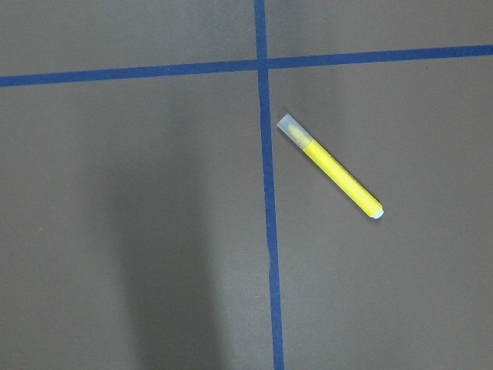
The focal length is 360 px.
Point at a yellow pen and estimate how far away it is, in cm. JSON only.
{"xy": [372, 207], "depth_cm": 34.1}
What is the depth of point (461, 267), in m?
0.354
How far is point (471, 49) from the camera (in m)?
0.346
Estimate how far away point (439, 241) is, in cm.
35.3
